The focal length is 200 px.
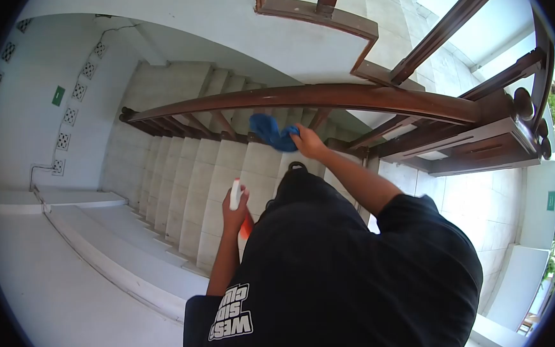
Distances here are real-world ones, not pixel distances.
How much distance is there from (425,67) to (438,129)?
459 millimetres

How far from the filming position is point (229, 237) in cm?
51.5

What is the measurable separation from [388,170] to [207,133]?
156.7cm

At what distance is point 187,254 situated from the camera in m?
1.774

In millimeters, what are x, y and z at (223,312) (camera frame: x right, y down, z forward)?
(-79, 203, 227)

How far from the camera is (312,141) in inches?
21.49

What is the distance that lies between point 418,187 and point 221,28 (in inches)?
54.64

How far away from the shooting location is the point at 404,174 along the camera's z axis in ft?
3.518

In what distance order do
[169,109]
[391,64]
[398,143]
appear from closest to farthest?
[391,64] → [398,143] → [169,109]

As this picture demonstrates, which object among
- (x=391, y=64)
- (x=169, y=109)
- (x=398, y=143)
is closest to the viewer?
(x=391, y=64)

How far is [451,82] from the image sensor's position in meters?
1.160

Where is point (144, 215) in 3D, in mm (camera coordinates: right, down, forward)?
(-2009, 650, 2418)

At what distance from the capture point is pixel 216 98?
1022 mm

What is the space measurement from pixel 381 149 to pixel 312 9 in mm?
909

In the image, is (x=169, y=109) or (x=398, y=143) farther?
(x=169, y=109)

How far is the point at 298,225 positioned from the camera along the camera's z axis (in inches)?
13.84

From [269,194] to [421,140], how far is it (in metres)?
1.118

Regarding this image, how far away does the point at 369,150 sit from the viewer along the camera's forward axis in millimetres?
1218

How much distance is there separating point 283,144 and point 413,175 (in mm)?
1003

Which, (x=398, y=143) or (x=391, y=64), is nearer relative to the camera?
(x=391, y=64)

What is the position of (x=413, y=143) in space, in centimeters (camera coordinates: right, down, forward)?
(68.1, -14.8, 80.5)

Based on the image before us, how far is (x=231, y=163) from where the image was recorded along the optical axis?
5.581 feet
